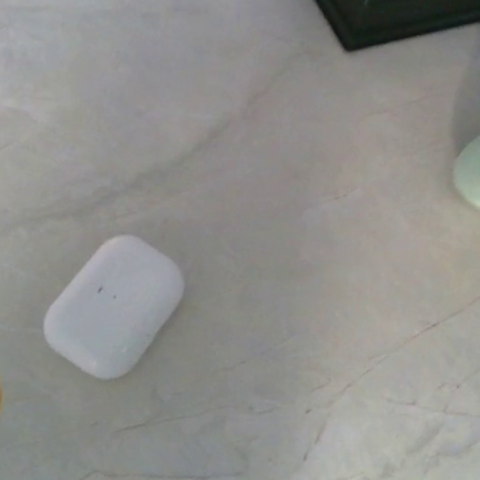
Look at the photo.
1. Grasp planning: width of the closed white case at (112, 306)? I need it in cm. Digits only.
5.9
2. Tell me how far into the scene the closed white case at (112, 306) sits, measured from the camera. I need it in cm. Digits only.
22.5
